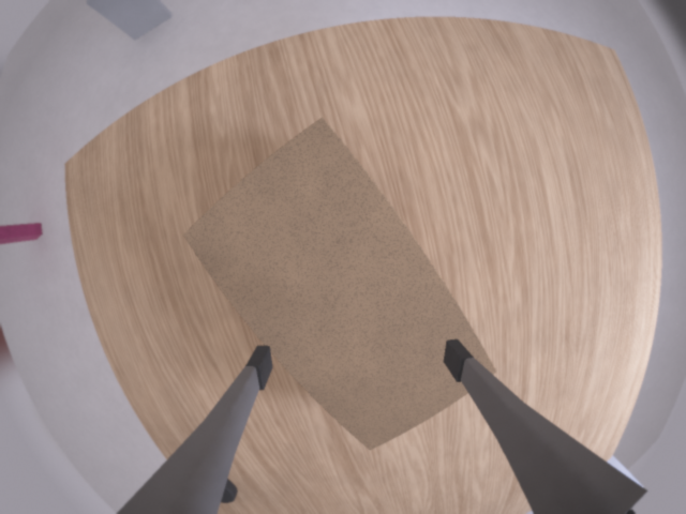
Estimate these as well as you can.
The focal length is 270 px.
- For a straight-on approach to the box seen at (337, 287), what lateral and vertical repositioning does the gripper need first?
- left by 0.012 m and up by 0.024 m
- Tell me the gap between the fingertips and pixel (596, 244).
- 0.374 m
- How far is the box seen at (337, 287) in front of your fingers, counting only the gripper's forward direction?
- 0.052 m
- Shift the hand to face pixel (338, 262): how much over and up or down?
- left by 0.011 m and up by 0.041 m
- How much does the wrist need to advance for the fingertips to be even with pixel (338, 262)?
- 0.053 m
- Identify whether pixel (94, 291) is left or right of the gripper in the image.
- left
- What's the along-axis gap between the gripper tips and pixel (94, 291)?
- 0.146 m
